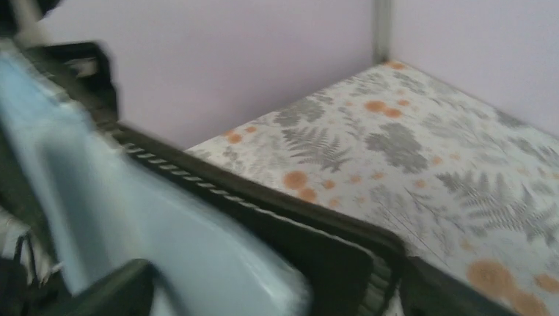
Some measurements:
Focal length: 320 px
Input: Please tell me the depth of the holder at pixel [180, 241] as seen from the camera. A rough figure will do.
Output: ~3 in.
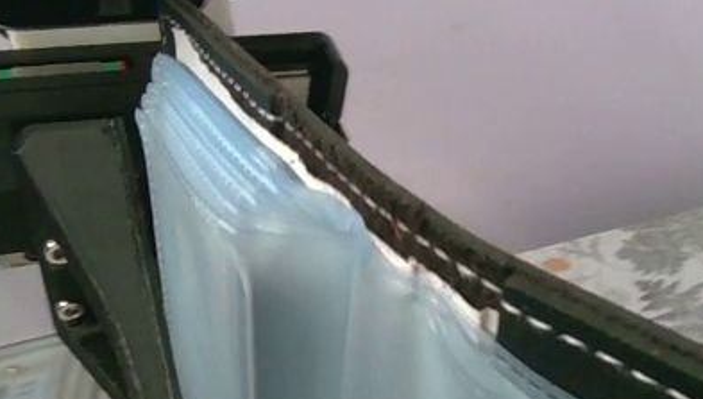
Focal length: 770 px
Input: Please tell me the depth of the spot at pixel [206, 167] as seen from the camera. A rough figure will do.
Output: ~4 in.
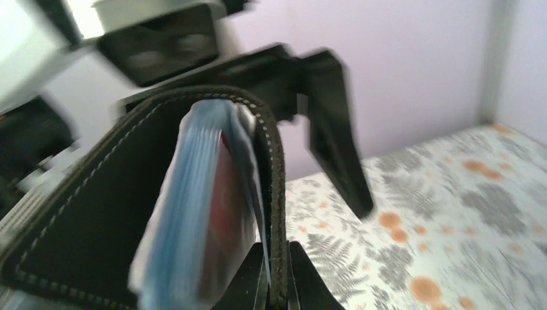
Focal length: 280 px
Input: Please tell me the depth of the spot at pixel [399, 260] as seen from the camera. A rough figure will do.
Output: ~19 in.
